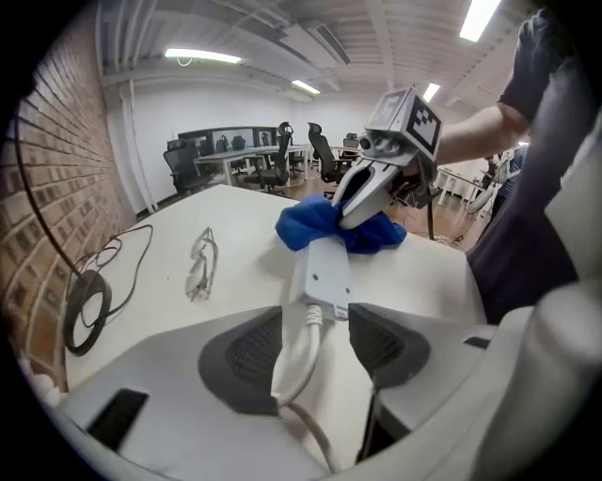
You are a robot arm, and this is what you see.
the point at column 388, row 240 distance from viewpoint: 0.220 m.
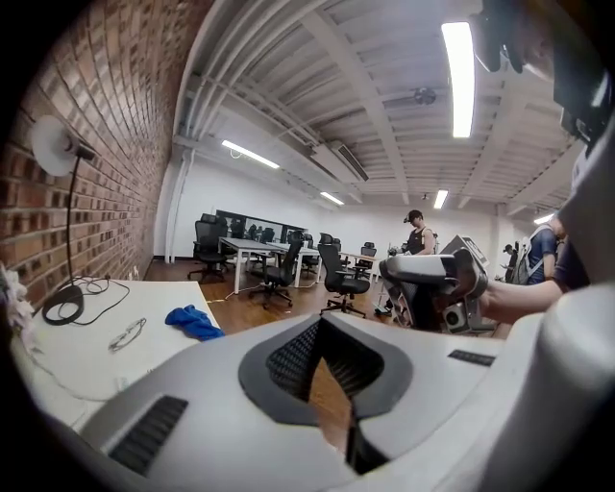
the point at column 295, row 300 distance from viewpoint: 2.222 m.
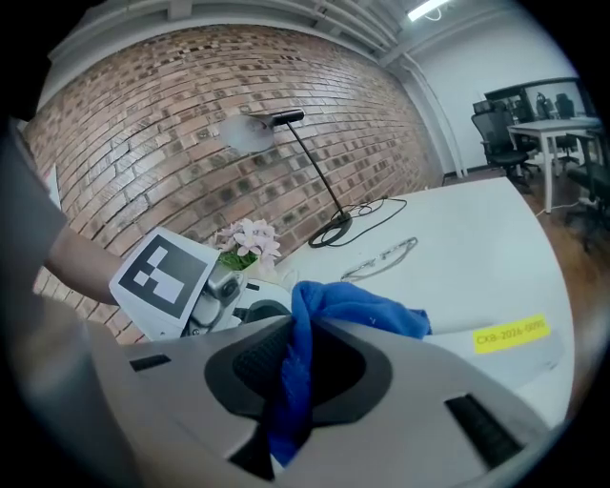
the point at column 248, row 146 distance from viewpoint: 0.385 m.
